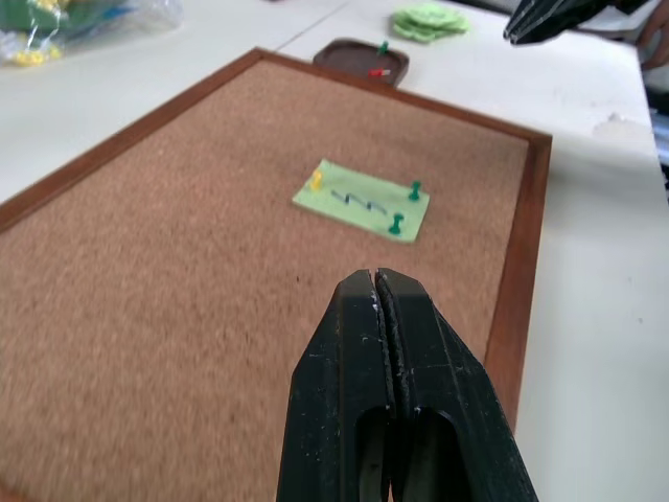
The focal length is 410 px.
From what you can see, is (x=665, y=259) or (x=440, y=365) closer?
(x=440, y=365)

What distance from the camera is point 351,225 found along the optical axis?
256mm

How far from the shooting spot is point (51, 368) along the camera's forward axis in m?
0.177

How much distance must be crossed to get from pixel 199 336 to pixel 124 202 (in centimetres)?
10.9

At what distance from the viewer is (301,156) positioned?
0.978 feet

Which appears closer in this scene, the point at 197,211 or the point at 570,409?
the point at 570,409

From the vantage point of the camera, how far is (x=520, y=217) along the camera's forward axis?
274 millimetres

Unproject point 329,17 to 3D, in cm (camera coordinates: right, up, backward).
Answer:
(-0.5, 29.7, -52.4)

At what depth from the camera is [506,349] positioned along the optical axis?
20.4 cm

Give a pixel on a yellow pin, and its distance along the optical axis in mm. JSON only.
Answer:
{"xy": [317, 179], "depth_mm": 279}

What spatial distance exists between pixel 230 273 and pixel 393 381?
16.9 cm

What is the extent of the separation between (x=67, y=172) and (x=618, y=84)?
1.835ft

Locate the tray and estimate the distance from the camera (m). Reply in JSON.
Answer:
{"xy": [364, 61], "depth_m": 0.425}

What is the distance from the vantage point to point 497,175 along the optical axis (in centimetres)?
30.6

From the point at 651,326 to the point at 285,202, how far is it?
22.5cm

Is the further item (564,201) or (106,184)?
(564,201)

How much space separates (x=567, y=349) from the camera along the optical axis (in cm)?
21.4

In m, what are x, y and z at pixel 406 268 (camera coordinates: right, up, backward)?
(0.041, -0.011, -0.236)

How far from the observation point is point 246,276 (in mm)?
220
